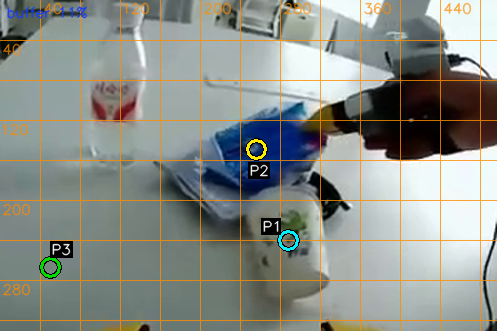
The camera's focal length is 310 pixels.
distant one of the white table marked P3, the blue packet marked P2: The blue packet.
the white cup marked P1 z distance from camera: 233mm.
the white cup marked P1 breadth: 57mm.
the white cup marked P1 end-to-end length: 97mm.
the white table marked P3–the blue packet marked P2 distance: 242mm.
